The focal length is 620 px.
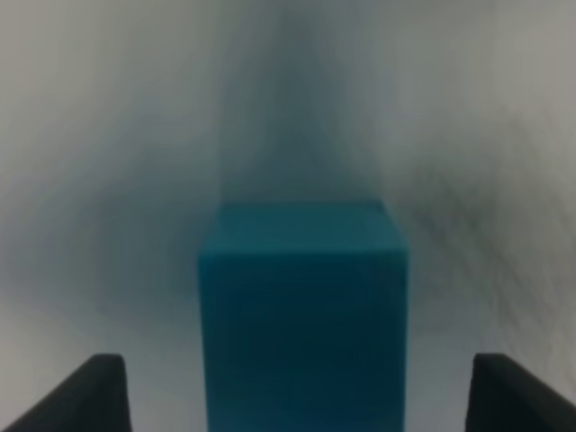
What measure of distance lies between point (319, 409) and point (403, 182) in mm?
66

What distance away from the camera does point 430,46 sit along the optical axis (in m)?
0.159

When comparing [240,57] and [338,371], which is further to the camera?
[240,57]

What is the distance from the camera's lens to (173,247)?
6.81 inches

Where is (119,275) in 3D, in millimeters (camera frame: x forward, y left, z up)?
(176, 47, -17)

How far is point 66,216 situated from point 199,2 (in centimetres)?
6.8

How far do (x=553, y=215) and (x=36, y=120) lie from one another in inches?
5.49

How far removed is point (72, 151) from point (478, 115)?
0.352 ft

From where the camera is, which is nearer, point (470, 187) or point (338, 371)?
point (338, 371)

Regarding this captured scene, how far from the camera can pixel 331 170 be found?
166 millimetres

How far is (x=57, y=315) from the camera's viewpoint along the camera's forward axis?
0.179 meters

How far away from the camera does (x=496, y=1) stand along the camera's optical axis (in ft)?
0.511

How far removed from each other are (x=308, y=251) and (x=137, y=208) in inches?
2.59

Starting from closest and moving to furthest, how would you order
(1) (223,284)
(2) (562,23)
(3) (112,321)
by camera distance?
(1) (223,284) → (2) (562,23) → (3) (112,321)

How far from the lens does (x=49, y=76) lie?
16.4 centimetres

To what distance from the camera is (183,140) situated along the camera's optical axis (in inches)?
6.55

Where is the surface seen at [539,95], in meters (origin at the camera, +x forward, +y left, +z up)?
(0.161, -0.064, 0.031)

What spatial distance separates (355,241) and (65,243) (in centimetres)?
8.7

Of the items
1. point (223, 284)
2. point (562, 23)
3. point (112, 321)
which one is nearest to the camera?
point (223, 284)

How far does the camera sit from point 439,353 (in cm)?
17.8

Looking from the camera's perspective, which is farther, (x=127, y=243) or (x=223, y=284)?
(x=127, y=243)

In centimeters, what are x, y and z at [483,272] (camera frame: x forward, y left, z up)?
(17.2, -5.3, -1.5)

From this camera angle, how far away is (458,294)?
0.174 m
